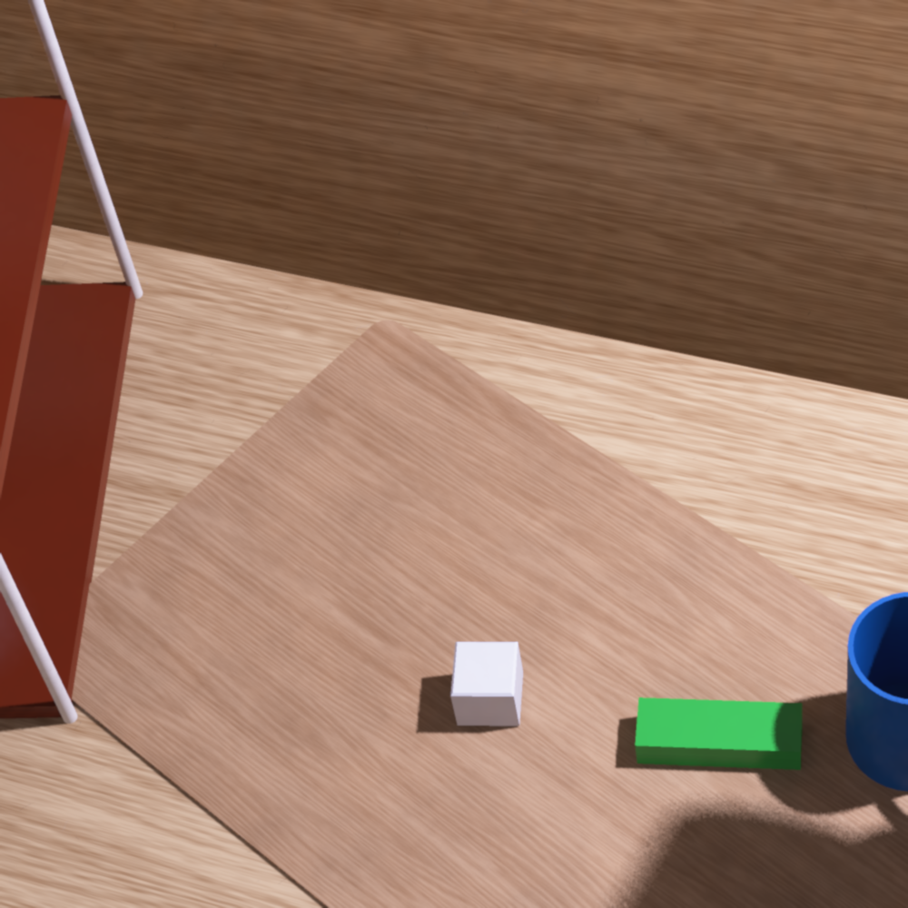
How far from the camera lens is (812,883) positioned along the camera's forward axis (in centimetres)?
138.6

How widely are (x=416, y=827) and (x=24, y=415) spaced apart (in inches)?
16.42

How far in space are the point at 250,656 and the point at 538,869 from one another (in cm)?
23.6

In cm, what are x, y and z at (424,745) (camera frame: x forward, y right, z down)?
(146.9, -1.8, 17.6)

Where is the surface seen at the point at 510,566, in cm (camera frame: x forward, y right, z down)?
(153.8, 3.6, 7.1)

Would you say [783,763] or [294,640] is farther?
[294,640]

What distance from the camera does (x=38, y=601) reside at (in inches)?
61.08

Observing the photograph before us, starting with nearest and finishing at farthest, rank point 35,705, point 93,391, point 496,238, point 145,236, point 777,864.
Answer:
1. point 777,864
2. point 35,705
3. point 93,391
4. point 496,238
5. point 145,236

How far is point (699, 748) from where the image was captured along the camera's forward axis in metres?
1.422

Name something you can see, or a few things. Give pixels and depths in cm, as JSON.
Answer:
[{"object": "block", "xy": [719, 733], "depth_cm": 142.6}]

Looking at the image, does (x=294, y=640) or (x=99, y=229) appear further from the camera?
(x=99, y=229)

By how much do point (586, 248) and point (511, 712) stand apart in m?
0.505

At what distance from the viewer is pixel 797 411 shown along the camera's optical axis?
5.206 feet

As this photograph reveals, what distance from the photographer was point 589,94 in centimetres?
171.0

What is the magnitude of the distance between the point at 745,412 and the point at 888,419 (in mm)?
92

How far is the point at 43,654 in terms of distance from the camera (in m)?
1.448

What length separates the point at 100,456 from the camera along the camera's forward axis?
1.615 metres

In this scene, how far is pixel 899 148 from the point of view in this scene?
5.400ft
